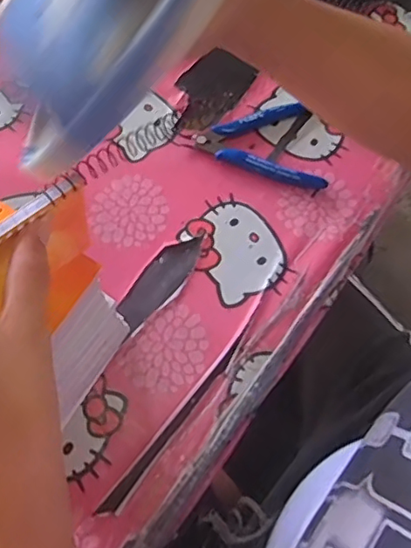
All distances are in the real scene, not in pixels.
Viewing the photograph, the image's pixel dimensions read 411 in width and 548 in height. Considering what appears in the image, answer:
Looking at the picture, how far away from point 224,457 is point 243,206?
190 mm

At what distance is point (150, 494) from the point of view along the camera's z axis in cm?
38.8

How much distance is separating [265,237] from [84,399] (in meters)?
0.186

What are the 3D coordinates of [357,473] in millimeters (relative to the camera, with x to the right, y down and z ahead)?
(67, 88, 290)

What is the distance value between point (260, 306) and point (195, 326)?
51mm

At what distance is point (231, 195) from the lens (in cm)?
47.6

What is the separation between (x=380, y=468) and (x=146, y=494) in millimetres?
168

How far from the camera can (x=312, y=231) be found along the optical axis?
1.539 ft

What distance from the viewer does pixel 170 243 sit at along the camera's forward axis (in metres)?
0.453

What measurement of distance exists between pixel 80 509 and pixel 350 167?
33.4 centimetres

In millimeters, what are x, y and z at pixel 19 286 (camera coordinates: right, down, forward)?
(-79, 5, 234)

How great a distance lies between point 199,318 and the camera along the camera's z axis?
43.4cm

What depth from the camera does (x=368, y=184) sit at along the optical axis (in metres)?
0.490

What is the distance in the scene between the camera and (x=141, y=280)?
0.439 metres

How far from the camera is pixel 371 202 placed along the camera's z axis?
48.3 cm

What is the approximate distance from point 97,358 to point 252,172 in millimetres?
204

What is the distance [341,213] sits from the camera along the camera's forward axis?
18.81 inches

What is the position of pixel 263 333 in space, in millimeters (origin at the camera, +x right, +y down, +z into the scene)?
(39, 40, 433)
